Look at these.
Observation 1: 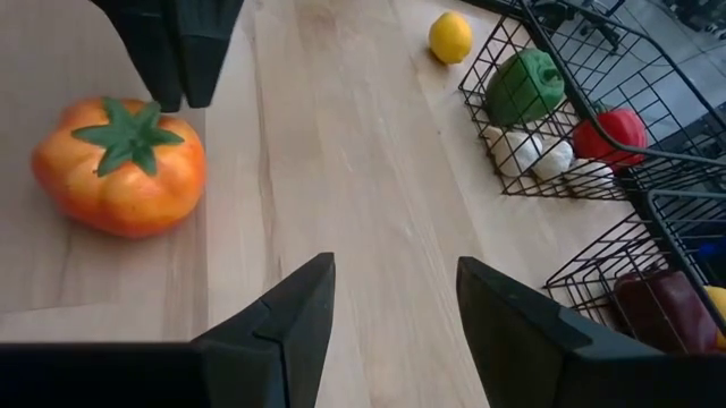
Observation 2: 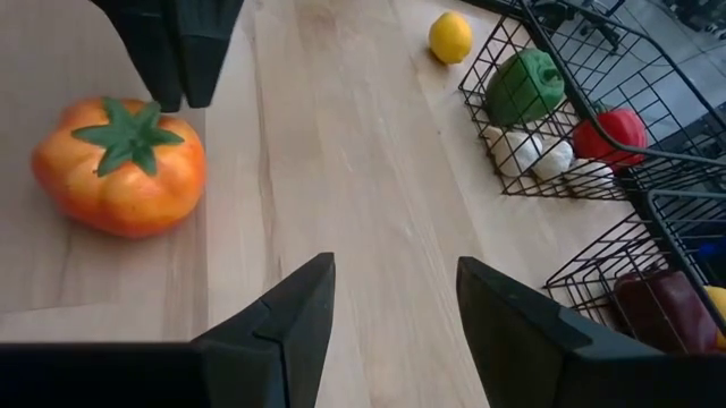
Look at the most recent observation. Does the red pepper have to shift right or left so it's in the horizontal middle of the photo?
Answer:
left
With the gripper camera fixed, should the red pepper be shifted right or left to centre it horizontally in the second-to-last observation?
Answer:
left
